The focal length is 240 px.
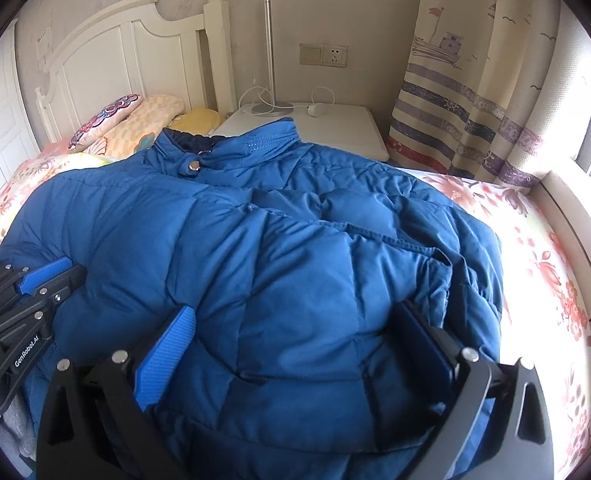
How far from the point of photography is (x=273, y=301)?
4.12 inches

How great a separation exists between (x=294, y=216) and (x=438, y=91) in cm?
61.8

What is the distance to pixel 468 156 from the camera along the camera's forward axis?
40.6 centimetres

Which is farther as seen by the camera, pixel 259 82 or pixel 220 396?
pixel 259 82

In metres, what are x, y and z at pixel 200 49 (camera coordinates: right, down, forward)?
(-0.374, -0.750, 0.668)

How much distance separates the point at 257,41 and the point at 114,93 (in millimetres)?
767

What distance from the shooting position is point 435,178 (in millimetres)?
249

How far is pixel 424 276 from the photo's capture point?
0.356ft

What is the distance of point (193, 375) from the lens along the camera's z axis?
8.9 centimetres

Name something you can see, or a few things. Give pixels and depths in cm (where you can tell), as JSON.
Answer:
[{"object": "white bedside cabinet", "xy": [346, 127], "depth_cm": 67.9}, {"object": "pink-and-cream floral sheet", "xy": [547, 262]}, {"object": "metal snap", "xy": [193, 166], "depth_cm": 21.3}]

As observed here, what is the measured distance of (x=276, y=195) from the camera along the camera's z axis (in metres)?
0.152

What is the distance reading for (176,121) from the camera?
77.8 cm

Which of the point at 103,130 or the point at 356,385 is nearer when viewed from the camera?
the point at 356,385

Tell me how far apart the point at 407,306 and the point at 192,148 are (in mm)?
265

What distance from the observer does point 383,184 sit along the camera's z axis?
0.192 meters

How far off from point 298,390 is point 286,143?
21.8 cm

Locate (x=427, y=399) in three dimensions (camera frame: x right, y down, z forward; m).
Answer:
(0.052, 0.063, 0.069)

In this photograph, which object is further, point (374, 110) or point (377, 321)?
point (374, 110)
